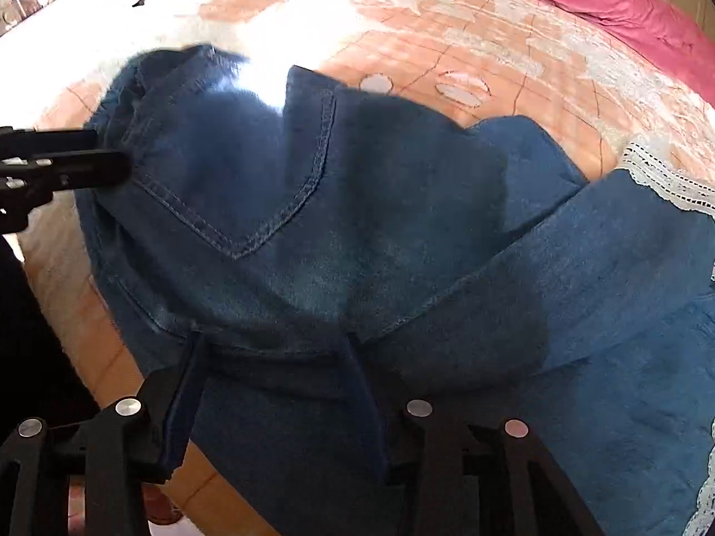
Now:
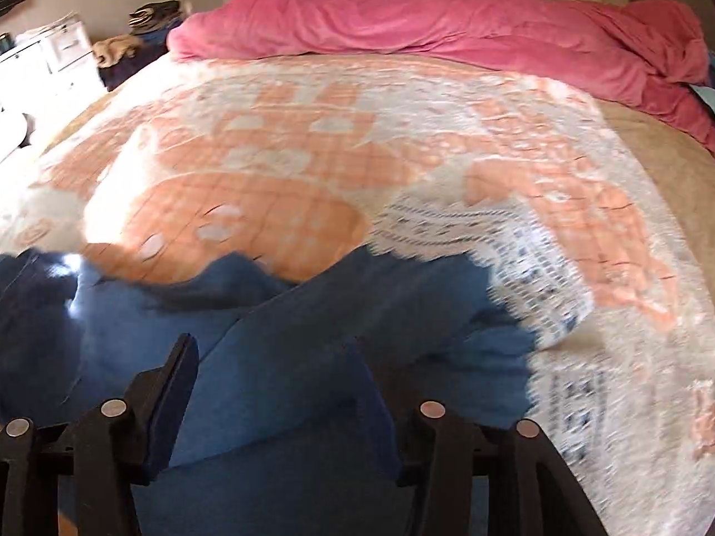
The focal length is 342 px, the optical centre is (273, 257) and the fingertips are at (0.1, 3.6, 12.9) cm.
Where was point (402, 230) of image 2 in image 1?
[649, 171]
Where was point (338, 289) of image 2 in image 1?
[641, 204]
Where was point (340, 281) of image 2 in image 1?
[631, 193]
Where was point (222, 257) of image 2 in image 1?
[500, 117]
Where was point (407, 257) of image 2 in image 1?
[663, 198]
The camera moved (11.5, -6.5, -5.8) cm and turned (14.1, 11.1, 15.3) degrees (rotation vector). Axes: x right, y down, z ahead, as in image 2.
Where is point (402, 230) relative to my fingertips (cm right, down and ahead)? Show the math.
Match in image 1: (649, 171)
Lens distortion: too large to triangulate
Depth by eye ~ 24.6 cm
Right of the camera ~ 9.8 cm
Down from the camera ~ -2.0 cm
From the fingertips = (right, down, depth) - fingertips = (9.8, -2.0, 24.6) - (0.1, 3.6, 12.9) = (9.7, -5.6, 11.7) cm
Between the fingers? no
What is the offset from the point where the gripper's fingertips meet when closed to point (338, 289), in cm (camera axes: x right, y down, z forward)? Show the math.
Match in image 1: (641, 204)
Lens distortion: too large to triangulate
Depth by eye ~ 20.0 cm
Right of the camera = (x - centre x) * depth / focal length = (338 - 273) * 20.0 / 342 = 3.8 cm
Down from the camera = (y - centre y) * depth / focal length = (289 - 257) * 20.0 / 342 = 1.9 cm
From the fingertips = (right, down, depth) - fingertips = (3.8, 1.9, 20.0) - (0.1, 3.6, 12.9) = (3.7, -1.7, 7.1) cm
Between the fingers? no
